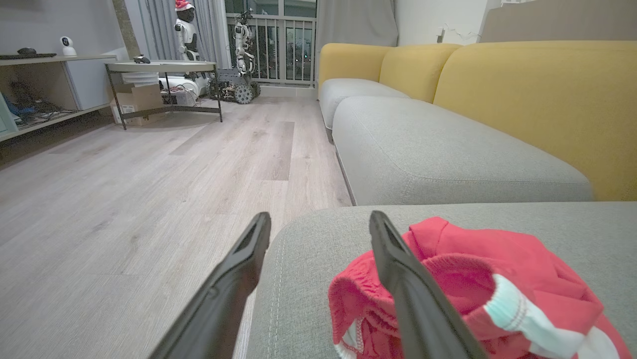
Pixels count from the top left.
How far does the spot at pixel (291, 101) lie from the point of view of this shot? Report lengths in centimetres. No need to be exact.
~302 centimetres
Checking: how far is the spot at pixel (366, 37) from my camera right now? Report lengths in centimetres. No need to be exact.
~295 centimetres
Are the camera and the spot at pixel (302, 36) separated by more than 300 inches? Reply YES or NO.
NO
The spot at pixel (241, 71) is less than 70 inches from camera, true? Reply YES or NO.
NO
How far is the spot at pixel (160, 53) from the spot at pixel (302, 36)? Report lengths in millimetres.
~1728 millimetres
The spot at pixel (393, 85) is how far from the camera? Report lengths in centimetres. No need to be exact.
~206 centimetres
